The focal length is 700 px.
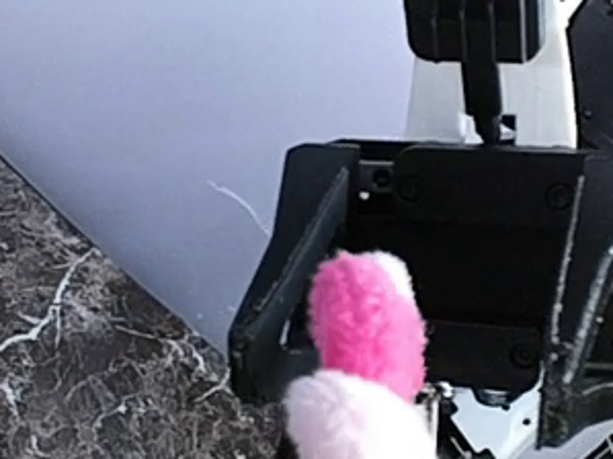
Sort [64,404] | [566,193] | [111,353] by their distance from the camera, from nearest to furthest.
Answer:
[566,193], [64,404], [111,353]

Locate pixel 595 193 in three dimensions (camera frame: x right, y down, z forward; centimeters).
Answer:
(6.4, -0.7, 14.8)

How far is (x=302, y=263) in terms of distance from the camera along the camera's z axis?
5.92 inches

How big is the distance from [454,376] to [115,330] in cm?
43.2

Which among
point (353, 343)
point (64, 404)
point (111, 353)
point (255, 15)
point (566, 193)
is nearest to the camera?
point (353, 343)

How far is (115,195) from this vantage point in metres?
0.689

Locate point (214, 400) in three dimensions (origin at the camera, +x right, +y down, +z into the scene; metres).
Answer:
(-0.080, 0.147, 0.591)

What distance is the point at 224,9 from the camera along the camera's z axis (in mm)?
626

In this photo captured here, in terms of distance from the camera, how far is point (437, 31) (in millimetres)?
178

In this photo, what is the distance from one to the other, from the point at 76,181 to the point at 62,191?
0.82 inches

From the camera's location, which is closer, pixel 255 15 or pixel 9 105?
pixel 255 15

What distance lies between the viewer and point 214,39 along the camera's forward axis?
63.5 cm

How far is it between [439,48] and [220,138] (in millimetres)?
495

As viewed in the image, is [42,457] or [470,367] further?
[42,457]

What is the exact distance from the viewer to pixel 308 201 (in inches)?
6.48

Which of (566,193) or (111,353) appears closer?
(566,193)

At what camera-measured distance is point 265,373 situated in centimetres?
13.4

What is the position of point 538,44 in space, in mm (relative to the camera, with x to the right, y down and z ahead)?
(60, -48, 172)

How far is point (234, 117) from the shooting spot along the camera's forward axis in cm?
65.3

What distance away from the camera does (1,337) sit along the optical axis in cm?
46.5

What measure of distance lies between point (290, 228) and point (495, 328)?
0.066 m

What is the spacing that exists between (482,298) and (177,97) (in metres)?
0.520

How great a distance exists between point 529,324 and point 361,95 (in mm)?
476
